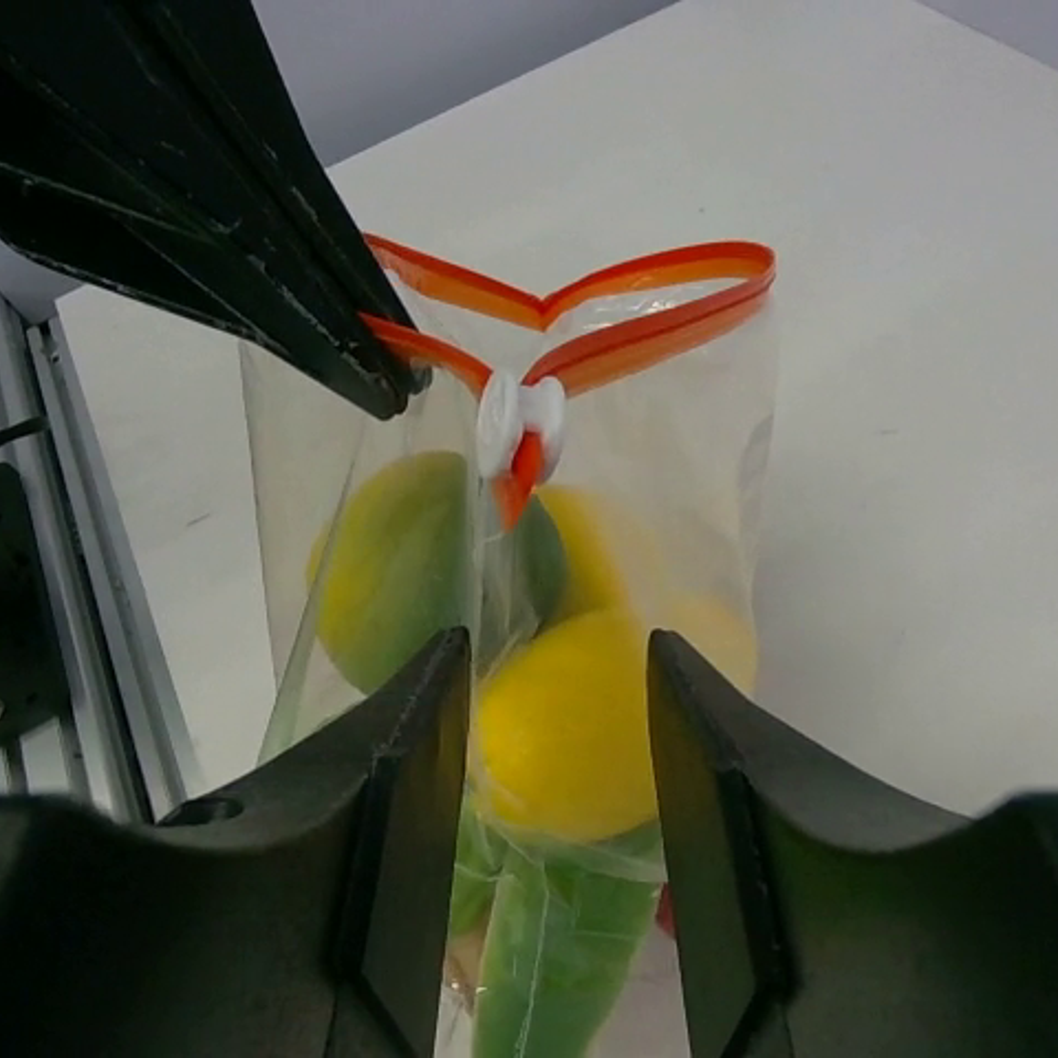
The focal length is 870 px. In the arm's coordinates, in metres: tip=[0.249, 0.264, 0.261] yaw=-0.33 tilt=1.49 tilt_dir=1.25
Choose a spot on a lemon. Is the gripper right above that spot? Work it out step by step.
Lemon: at (545, 759)
Spot straight below the gripper: (656, 937)
Gap right in the image ≈ -0.011 m
Gap up in the image ≈ 0.002 m
Image right, in the arm's axes = (cos(yaw), sin(yaw)) = (cos(-0.33), sin(-0.33)) = (0.946, -0.324)
Image up, in the arm's axes = (-sin(yaw), cos(yaw)) = (0.324, 0.946)
Move = gap right × image right + gap up × image up = -0.011 × (0.946, -0.324) + 0.002 × (0.324, 0.946) = (-0.010, 0.005) m
Target = tip + move = (0.249, 0.264) + (-0.010, 0.005) = (0.239, 0.269) m
Length of the move = √((-0.010)² + 0.005²) = 0.011 m
Lined up (within 0.02 m)? 0.011 < 0.02, so yes
